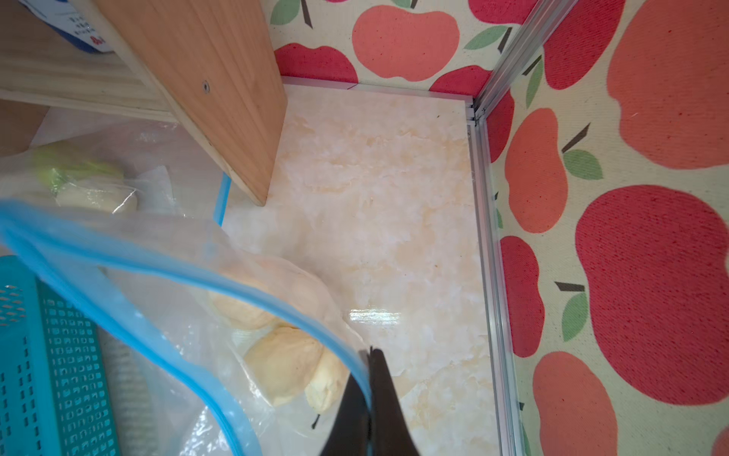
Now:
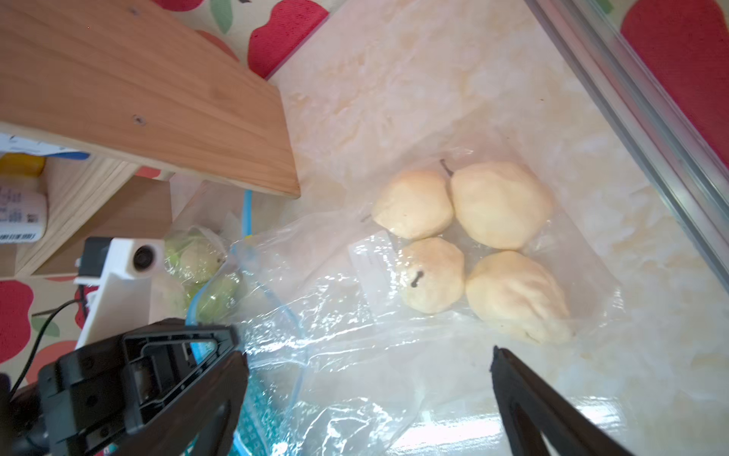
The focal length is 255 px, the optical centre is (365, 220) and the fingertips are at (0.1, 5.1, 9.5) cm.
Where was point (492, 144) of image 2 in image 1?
[426, 264]
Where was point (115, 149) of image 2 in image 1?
[180, 106]
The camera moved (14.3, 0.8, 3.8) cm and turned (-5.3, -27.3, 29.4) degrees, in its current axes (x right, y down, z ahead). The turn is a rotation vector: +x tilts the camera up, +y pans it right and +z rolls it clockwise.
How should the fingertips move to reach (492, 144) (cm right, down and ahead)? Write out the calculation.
In image 1: (426, 264)
Lens distortion: small
Without the rotation = (426, 264) rotated by (5.3, 27.3, -29.4) degrees = (591, 167)
Shift in x = 591 - 492 = 99 px
Pixels from centre = 591 - 365 = 226 px
Depth = (focal length * move right - pixels from centre * move ahead) / shift = (255 * 14.3 - 226 * 3.8) / 99 = (3646.5 - 858.8) / 99 = 2787.7 / 99 = 28.2 cm
Right of the camera: about 14.0 cm
Down from the camera: about -7.9 cm
From the fingertips = (right, down, depth) - fingertips = (14.0, -7.9, 28.2) - (0.1, 5.1, 9.5) = (13.9, -13.0, 18.7) cm
Would the fingertips close on that exact spot? no
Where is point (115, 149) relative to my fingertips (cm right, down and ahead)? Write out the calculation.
In image 1: (180, 106)
Lens distortion: small
Without the rotation = (180, 106) rotated by (5.3, 27.3, -29.4) degrees = (291, 165)
Shift in x = 291 - 115 = 176 px
Pixels from centre = 291 - 365 = -74 px
Depth = (focal length * move right - pixels from centre * move ahead) / shift = (255 * 14.3 - (-74) * 3.8) / 176 = (3646.5 - (-281.2)) / 176 = 3927.7 / 176 = 22.3 cm
Right of the camera: about -22.0 cm
Down from the camera: about -5.8 cm
From the fingertips = (right, down, depth) - fingertips = (-22.0, -5.8, 22.3) - (0.1, 5.1, 9.5) = (-22.1, -10.9, 12.8) cm
Would the fingertips close on that exact spot? no
